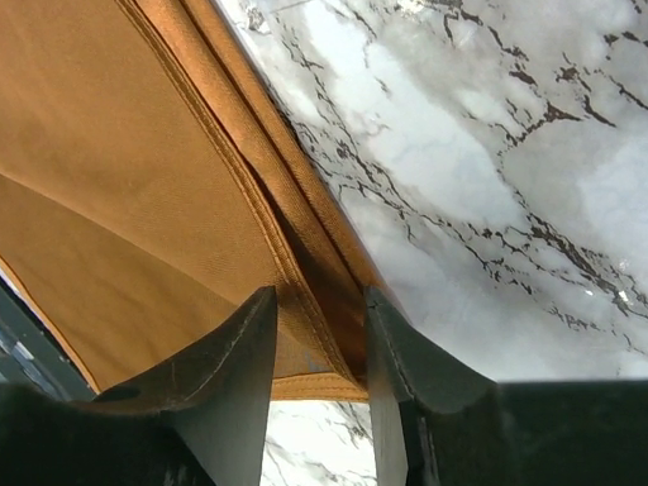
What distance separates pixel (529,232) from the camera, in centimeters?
12.2 centimeters
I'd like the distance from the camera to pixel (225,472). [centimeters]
8.4 centimeters
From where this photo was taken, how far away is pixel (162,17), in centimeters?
13.9 centimeters
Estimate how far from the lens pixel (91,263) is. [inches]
9.5 inches
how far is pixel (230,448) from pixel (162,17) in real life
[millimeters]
115 millimeters
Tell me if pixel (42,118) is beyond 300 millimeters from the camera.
no
